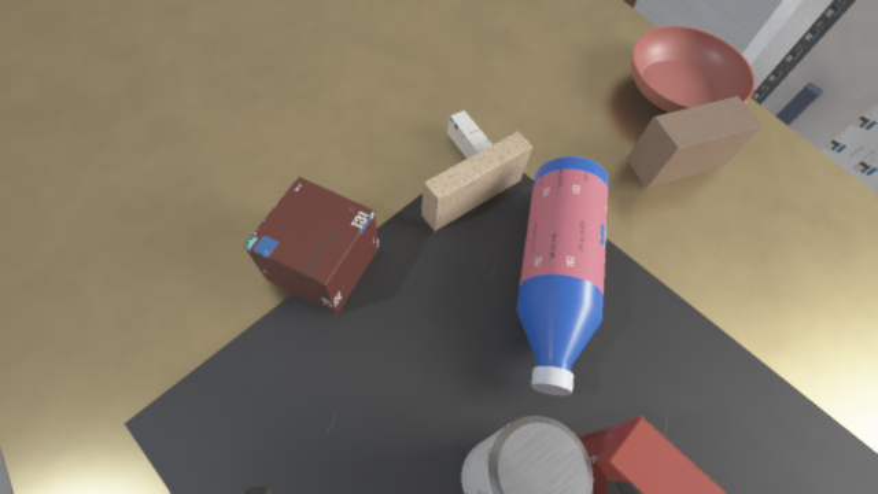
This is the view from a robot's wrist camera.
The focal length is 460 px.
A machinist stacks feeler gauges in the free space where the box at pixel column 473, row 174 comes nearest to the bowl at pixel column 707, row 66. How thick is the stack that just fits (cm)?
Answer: 18 centimeters
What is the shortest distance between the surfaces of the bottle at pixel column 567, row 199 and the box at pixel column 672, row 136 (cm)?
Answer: 7 centimeters
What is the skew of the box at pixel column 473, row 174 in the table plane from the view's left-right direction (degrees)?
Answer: 36°
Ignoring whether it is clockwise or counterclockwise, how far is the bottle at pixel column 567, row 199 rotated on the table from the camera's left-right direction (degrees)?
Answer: 78°
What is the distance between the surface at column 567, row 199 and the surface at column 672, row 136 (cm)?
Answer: 14 centimeters
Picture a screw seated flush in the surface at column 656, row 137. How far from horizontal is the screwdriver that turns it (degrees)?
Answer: 0°
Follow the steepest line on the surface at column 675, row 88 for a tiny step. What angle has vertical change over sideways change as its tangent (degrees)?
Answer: 0°
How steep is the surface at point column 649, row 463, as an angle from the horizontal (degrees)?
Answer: 0°
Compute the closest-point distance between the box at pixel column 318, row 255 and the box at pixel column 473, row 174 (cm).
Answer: 5 centimeters
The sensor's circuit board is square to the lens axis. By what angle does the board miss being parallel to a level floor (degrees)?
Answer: 28°
